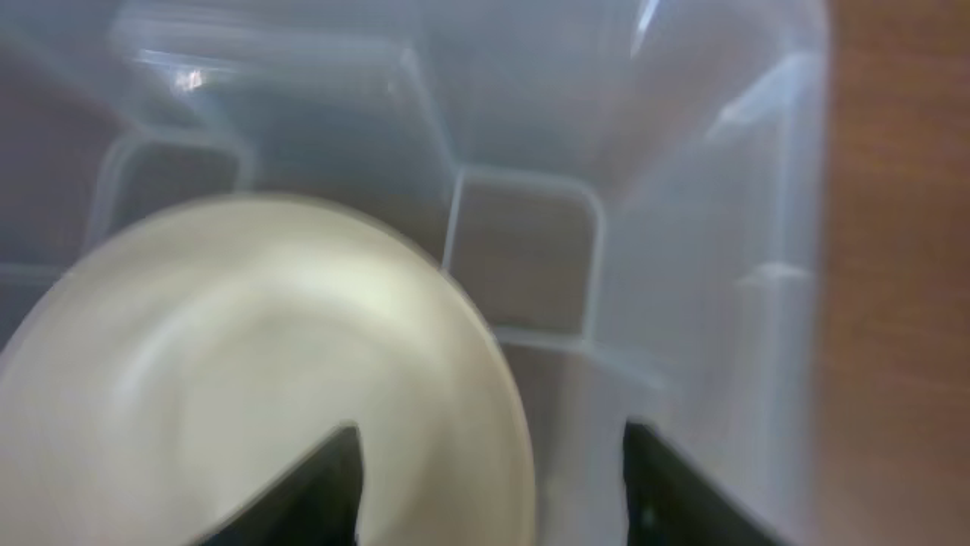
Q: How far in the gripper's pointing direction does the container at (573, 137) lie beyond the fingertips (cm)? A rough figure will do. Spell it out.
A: Nineteen centimetres.
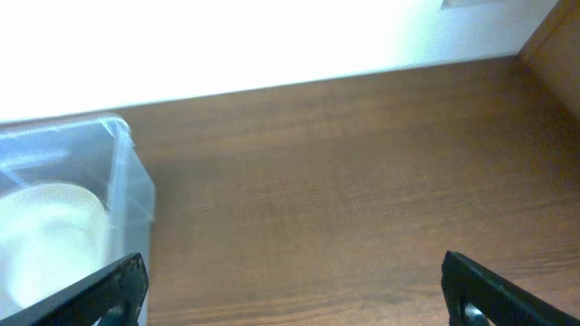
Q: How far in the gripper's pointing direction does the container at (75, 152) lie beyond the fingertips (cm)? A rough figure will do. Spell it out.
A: Thirty centimetres.
